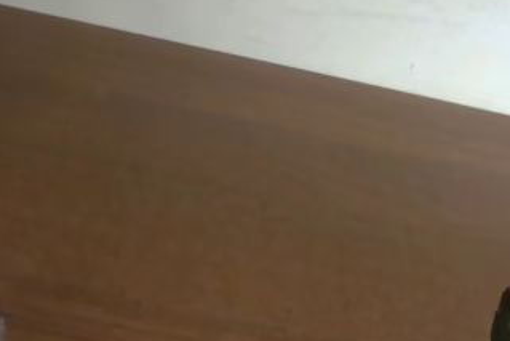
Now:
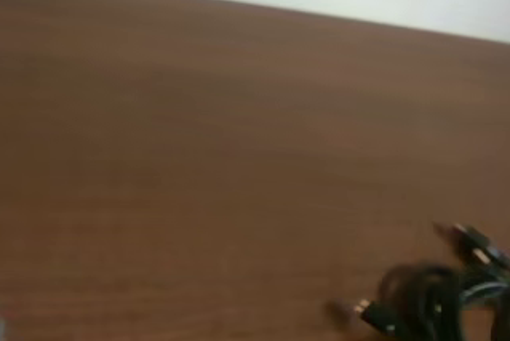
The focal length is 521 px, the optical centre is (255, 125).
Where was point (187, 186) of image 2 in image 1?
[383, 262]
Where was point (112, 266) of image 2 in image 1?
[302, 328]
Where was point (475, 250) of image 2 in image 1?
out of view
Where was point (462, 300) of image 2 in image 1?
out of view
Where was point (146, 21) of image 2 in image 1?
[336, 106]
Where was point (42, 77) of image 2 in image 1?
[238, 140]
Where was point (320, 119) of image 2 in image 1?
out of view
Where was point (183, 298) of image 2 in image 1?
out of view
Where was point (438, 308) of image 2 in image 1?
out of view
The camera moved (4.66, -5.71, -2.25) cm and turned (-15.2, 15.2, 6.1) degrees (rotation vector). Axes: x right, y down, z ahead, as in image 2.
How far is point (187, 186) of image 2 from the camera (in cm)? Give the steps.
Match in image 1: (383, 262)
Lens distortion: small
Without the rotation = (383, 262) rotated by (15.2, -15.2, -6.1) degrees = (246, 112)
Shift in y = 112 - 186 = -74 px
Pixels from centre = 112 - 125 = -13 px
Depth = (focal length · move down - pixels from centre · move ahead) / shift = (521 · (-5.71) - (-13) · (-2.25)) / (-74) = (-2974.91 - 29.25) / (-74) = -3004.16 / (-74) = 40.6 cm
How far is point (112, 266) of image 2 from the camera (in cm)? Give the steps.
Match in image 1: (302, 328)
Lens distortion: small
Without the rotation = (302, 328) rotated by (15.2, -15.2, -6.1) degrees = (177, 182)
Shift in y = 182 - 266 = -84 px
Pixels from centre = 182 - 125 = 57 px
Depth = (focal length · move down - pixels from centre · move ahead) / shift = (521 · (-5.71) - 57 · (-2.25)) / (-84) = (-2974.91 - (-128.25)) / (-84) = -2846.66 / (-84) = 33.9 cm
